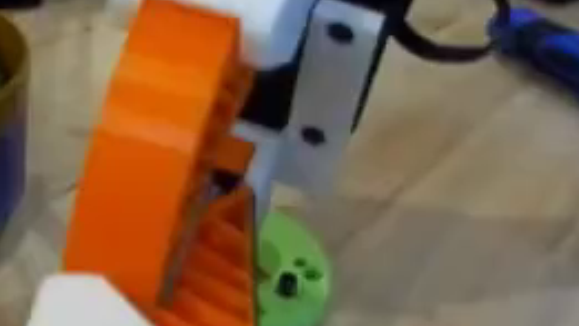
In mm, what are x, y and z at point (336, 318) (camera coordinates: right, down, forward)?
(23, 77, 398)

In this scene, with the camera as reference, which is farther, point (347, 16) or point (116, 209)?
point (347, 16)

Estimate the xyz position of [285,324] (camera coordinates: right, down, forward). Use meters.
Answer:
(-0.002, 0.076, 0.377)

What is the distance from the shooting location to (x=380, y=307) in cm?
41.1

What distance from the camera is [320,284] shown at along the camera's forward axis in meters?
0.387

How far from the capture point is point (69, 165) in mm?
459

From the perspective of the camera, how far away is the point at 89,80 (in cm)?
53.8

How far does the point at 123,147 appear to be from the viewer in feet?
0.421

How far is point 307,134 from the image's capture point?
9.64 inches

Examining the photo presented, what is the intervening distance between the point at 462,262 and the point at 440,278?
0.071ft

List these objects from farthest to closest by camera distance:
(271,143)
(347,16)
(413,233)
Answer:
(413,233)
(271,143)
(347,16)

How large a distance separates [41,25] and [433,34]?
0.325 metres

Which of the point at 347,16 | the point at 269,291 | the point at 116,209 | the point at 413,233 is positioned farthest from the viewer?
the point at 413,233

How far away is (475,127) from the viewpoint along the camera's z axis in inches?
22.89

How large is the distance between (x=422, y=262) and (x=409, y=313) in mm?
43

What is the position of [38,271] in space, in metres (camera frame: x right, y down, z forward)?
(-0.122, 0.053, 0.387)

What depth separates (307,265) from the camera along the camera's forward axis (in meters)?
0.396

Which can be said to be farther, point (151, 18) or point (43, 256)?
point (43, 256)

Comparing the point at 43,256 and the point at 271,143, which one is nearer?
the point at 271,143

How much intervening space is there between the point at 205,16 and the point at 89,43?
459 millimetres

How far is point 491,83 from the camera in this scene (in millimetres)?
643

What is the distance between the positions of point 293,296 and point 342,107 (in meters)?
0.168

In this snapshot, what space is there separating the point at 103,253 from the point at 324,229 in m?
0.335
